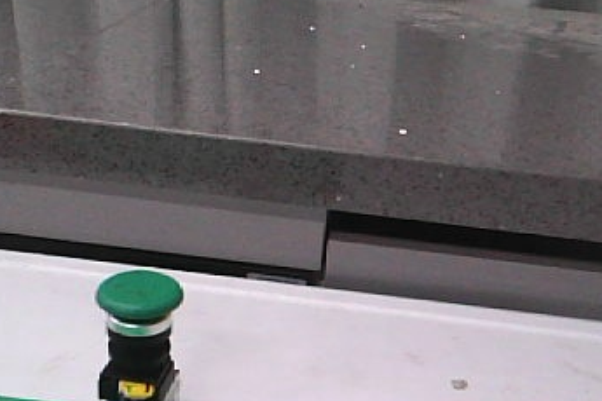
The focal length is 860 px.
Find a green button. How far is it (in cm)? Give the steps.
Position in the image: (133, 295)
Opposite edges: (96, 296), (182, 296)
Apparent span = 182 - 96 = 86 px
True span: about 3.7 cm
Depth = focal length * true span / apparent span = 860 * 3.7 / 86 = 37.0 cm
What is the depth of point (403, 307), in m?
0.540
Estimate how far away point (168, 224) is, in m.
0.557
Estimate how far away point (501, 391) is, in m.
0.467
